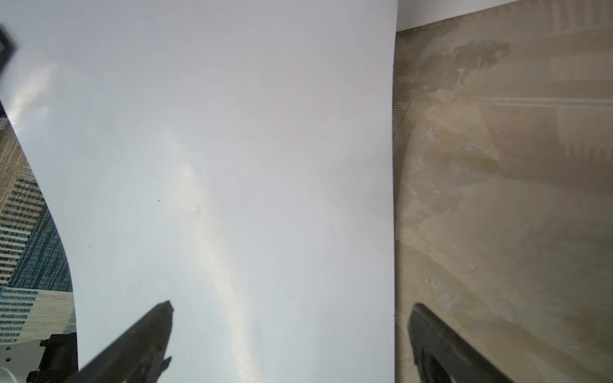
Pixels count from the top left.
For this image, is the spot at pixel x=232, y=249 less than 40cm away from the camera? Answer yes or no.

yes

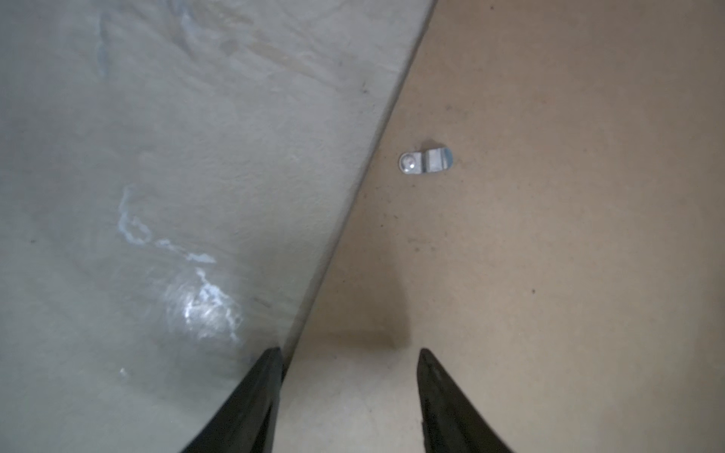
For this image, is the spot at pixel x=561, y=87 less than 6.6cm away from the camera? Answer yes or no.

no

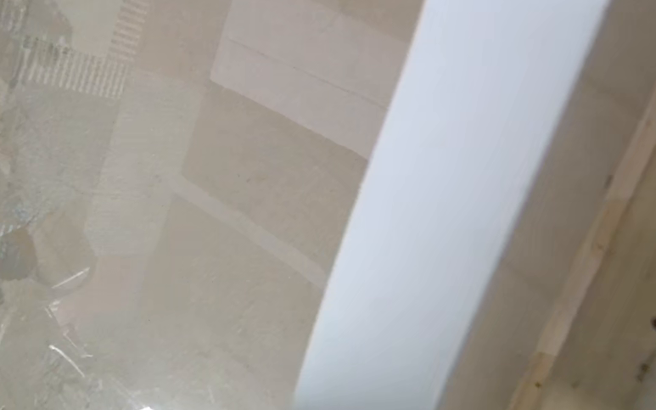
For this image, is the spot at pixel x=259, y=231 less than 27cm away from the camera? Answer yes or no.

yes

